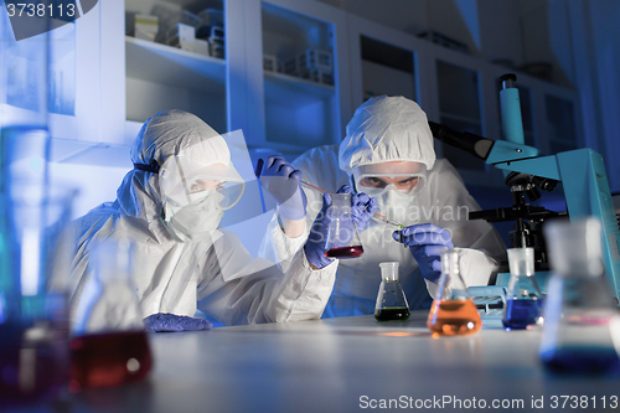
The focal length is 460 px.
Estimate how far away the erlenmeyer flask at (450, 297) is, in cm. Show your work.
Edge pixels: (442, 251), (470, 334)
Real size ≈ 14.3 cm
Size in pixels = √((470 − 442)² + (334 − 251)²) = 88 px
Distance = focal length × real size / size in pixels = 460 × 14.3 / 88 = 74.8 cm
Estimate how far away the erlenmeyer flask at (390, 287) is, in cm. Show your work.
Edge pixels: (390, 261), (392, 319)
Real size ≈ 13.9 cm
Size in pixels = √((392 − 390)² + (319 − 261)²) = 58 px
Distance = focal length × real size / size in pixels = 460 × 13.9 / 58 = 110.2 cm
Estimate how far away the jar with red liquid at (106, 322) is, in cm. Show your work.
Edge pixels: (104, 239), (110, 386)
Real size ≈ 14.2 cm
Size in pixels = √((110 − 104)² + (386 − 239)²) = 147 px
Distance = focal length × real size / size in pixels = 460 × 14.2 / 147 = 44.4 cm
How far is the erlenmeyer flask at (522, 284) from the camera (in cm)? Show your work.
Edge pixels: (524, 247), (522, 329)
Real size ≈ 13.1 cm
Size in pixels = √((524 − 522)² + (329 − 247)²) = 82 px
Distance = focal length × real size / size in pixels = 460 × 13.1 / 82 = 73.5 cm
